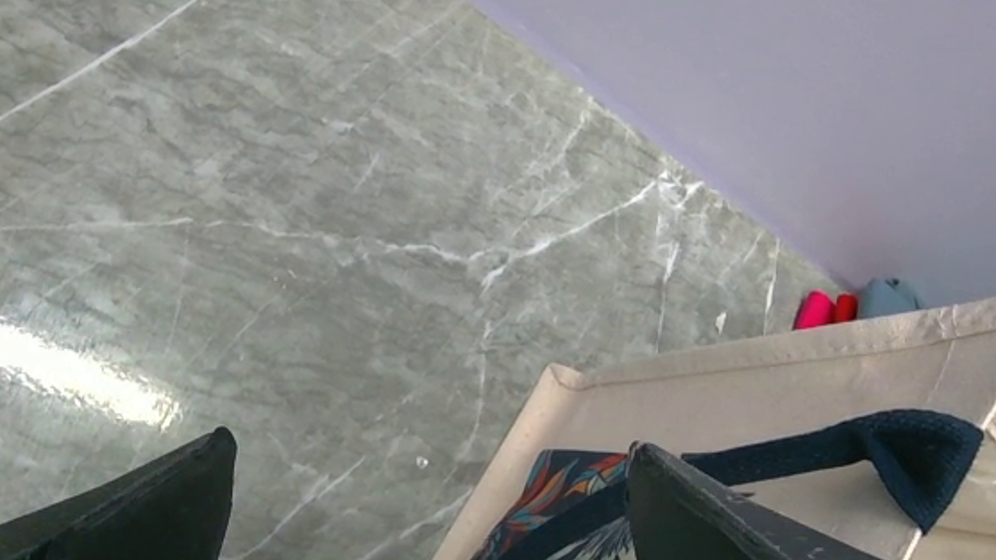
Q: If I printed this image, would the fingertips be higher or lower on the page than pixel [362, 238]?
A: lower
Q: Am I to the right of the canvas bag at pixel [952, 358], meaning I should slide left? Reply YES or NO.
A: NO
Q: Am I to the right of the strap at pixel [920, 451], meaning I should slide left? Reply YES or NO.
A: NO
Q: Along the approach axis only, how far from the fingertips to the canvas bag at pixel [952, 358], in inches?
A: 2.5
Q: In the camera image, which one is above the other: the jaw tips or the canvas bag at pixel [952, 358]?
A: the canvas bag at pixel [952, 358]
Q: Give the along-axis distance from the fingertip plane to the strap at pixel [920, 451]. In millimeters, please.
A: 21
